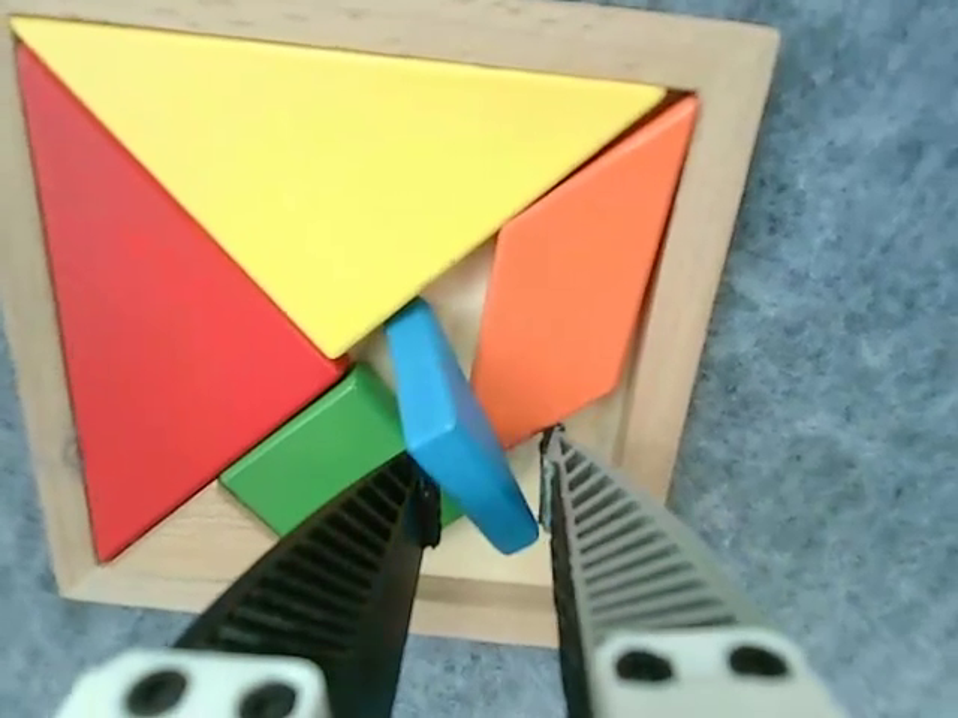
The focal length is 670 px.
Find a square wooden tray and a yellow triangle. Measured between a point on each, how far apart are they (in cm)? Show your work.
Square wooden tray: pixel (484, 594), depth ~ 14.9 cm
Yellow triangle: pixel (348, 172), depth ~ 10.6 cm
Offset in the image plane ~ 8.4 cm
Depth offset = 14.9 - 10.6 = 4.3 cm
Distance = sqrt(offset in the image plane**2 + depth offset**2) = sqrt(8.4**2 + 4.3**2) = 9.4 cm
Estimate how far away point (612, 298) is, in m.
0.112
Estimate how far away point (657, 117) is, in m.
0.102
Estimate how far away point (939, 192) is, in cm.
11.3
